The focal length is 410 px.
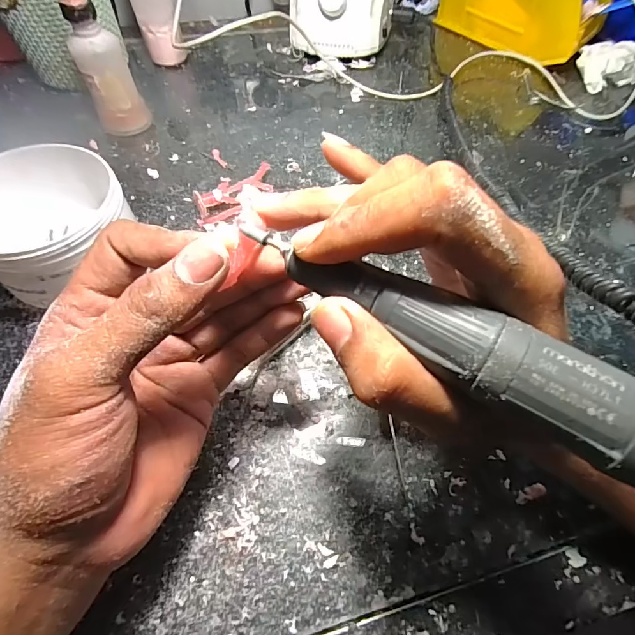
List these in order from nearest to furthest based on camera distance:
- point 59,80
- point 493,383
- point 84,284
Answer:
point 493,383 < point 84,284 < point 59,80

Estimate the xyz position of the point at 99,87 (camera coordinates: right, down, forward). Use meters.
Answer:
(-0.177, -0.188, 0.345)

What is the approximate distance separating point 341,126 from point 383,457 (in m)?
0.307

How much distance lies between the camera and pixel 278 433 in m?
0.240

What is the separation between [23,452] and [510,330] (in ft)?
0.492

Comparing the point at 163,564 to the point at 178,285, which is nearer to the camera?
the point at 178,285

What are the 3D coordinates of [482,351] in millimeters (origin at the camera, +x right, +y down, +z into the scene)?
(46, 9, 110)

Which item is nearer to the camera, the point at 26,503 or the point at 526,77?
the point at 26,503

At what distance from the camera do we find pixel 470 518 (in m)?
0.215

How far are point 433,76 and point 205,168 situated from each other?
0.896ft

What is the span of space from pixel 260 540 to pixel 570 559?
0.533 feet

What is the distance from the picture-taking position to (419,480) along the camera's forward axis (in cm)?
22.5

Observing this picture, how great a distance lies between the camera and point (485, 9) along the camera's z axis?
441mm

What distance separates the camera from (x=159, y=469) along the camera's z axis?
6.80 inches

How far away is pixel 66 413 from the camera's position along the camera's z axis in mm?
133

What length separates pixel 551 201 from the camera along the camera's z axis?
0.334 metres

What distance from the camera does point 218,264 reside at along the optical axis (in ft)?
0.462

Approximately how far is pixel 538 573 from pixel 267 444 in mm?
157

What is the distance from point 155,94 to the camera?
41.6cm

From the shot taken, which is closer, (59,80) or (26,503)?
(26,503)

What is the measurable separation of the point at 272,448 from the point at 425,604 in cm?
10.9

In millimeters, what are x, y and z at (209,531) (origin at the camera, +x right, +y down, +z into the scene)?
(-54, 109, 215)

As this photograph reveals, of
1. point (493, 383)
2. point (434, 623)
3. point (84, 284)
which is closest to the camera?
point (493, 383)
